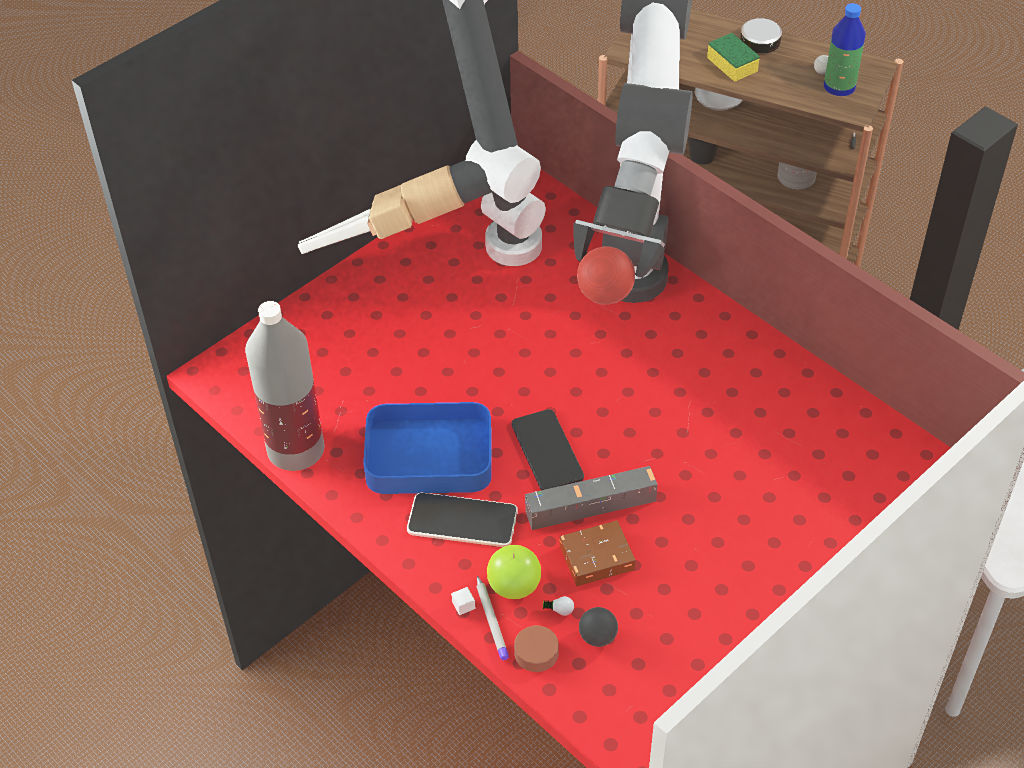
Prompt: From the camera, how far is the surface at [27, 17]?
Response: I'd say 4.66m.

Prompt: Depth reading at the marker @ [492, 620]?
Response: The depth is 2.26m.

Prompt: Please tell me the depth of the phone @ [547, 449] as seen from the camera.
Response: About 2.45m.

Prompt: Is the surface at [645, 491] less than 4m out from the lens? (Y/N)
Response: Y

Prompt: Is the surface at [459, 672] or the surface at [454, 488] the nearer one?
Response: The surface at [454, 488], by the look of it.

Prompt: At what distance from the camera does the surface at [647, 297] appear?
Response: That's 2.65m.

